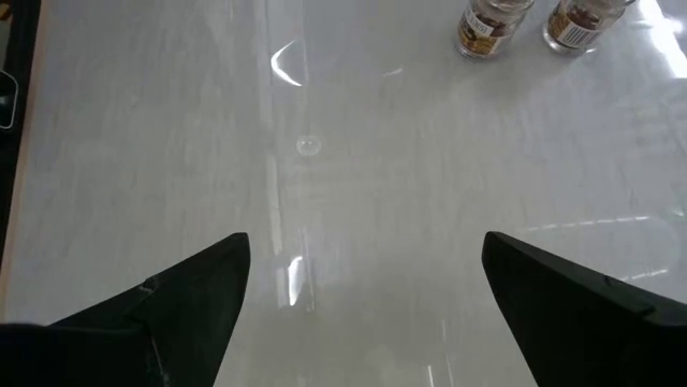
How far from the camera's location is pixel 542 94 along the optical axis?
0.268 metres

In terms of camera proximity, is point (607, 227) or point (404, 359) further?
point (607, 227)

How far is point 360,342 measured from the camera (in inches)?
8.46

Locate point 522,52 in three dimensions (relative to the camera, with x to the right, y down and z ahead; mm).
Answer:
(145, -112, 280)

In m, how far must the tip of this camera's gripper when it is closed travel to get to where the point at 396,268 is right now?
0.125

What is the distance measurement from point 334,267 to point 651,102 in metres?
0.273

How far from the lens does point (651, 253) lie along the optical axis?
23.4cm

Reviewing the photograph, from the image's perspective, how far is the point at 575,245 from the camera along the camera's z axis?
23.4 centimetres

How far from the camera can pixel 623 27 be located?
0.949 ft

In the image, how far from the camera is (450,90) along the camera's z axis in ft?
0.881

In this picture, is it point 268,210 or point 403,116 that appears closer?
point 268,210

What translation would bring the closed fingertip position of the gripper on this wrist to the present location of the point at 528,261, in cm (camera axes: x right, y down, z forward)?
(3.6, -0.1, -2.2)

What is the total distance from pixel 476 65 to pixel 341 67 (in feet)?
0.349

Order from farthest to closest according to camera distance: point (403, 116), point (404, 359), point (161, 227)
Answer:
point (403, 116) → point (161, 227) → point (404, 359)

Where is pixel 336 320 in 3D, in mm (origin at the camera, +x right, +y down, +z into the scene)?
(-4, 81, 218)

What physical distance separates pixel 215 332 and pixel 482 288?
190 mm

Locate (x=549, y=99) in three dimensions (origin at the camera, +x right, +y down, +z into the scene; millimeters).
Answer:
(159, -71, 267)

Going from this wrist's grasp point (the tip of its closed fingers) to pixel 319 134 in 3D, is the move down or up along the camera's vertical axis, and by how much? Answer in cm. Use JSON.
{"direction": "up", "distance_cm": 6.0}

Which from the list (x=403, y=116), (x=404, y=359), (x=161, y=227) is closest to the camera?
(x=404, y=359)

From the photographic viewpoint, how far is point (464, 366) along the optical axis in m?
0.212

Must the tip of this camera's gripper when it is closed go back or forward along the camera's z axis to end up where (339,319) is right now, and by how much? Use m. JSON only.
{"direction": "forward", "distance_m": 0.109}

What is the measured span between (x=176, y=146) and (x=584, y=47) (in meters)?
0.320

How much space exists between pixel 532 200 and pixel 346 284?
0.466 ft

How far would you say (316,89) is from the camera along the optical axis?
26.7cm

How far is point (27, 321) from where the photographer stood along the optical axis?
21.7cm

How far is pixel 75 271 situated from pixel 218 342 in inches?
7.96

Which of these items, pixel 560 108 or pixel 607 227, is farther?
pixel 560 108
